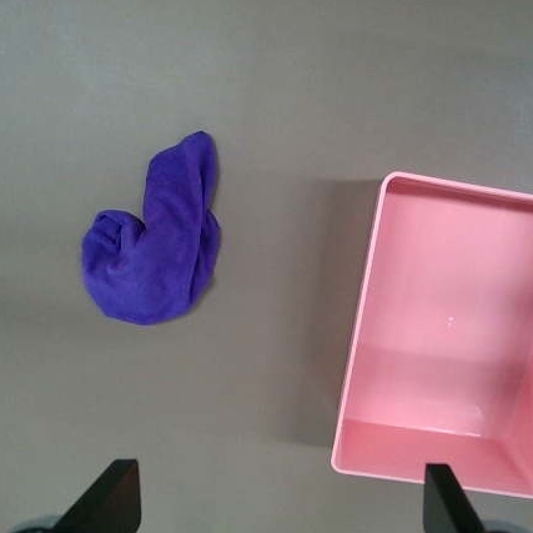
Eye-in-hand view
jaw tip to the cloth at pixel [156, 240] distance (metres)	0.41
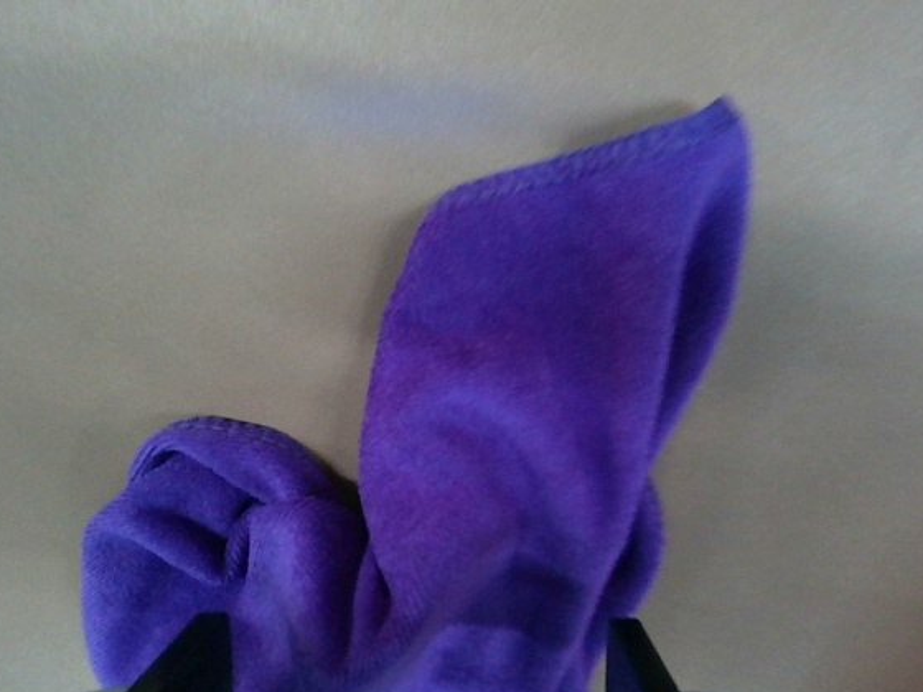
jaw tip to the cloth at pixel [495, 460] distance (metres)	0.05
